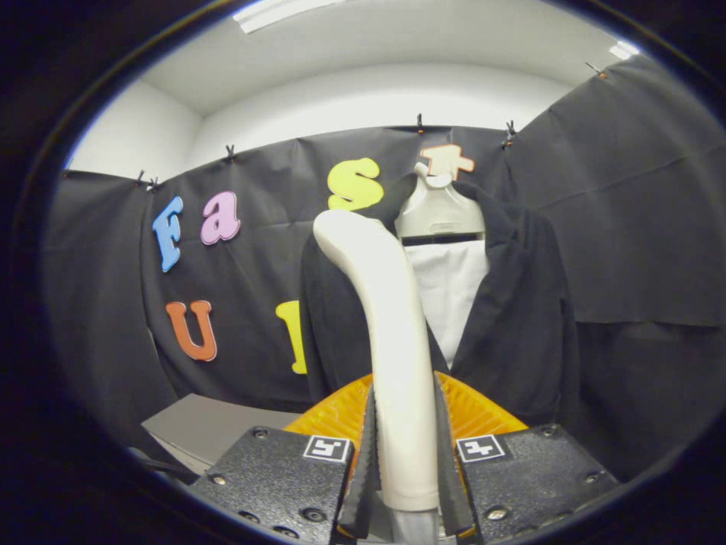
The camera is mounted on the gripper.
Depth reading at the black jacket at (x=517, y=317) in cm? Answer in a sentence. Its depth is about 29.0cm.
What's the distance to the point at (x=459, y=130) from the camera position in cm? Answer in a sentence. It's roughly 81.6cm from the lens.
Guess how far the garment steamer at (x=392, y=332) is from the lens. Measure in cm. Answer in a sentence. The camera is 11.1cm from the garment steamer at (x=392, y=332).
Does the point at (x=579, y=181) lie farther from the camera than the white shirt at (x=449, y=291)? yes
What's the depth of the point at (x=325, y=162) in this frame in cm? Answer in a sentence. I'd say 81.7cm.
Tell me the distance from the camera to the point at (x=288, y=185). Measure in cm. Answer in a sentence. It's about 82.9cm away.
